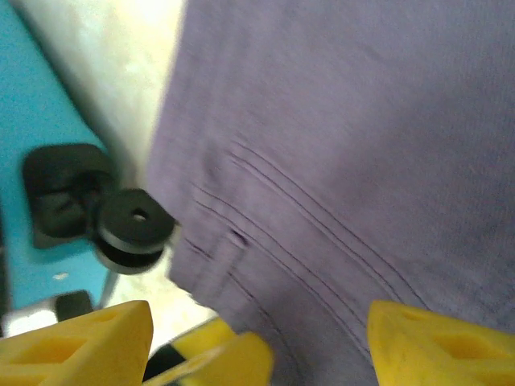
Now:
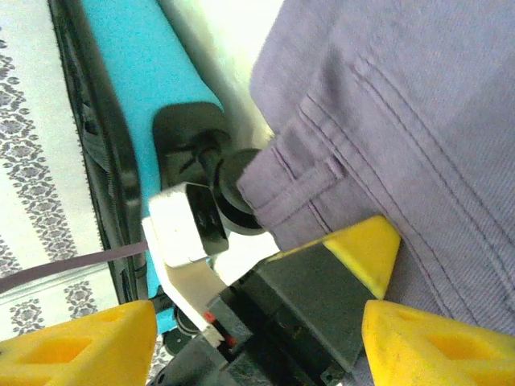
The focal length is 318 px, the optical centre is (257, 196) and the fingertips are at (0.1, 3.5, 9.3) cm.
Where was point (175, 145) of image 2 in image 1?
[48, 187]
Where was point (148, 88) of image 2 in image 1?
[14, 128]
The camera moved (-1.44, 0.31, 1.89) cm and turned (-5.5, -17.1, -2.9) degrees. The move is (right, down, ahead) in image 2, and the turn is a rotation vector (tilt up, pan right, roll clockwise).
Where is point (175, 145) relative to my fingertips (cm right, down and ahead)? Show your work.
In image 1: (48, 187)
Lens distortion: small, but the parallax is too slight for a reliable depth
Depth by eye ≈ 24.0 cm
Right of the camera = (x - centre x) · depth / focal length = (175 - 257) · 24.0 / 318 = -6.2 cm
Down from the camera = (y - centre y) · depth / focal length = (145 - 196) · 24.0 / 318 = -3.8 cm
Offset = (right, down, depth) - fingertips = (-6.2, -3.8, 24.0) - (0.1, 3.5, 9.3) = (-6.3, -7.3, 14.7) cm
Between the fingers? no
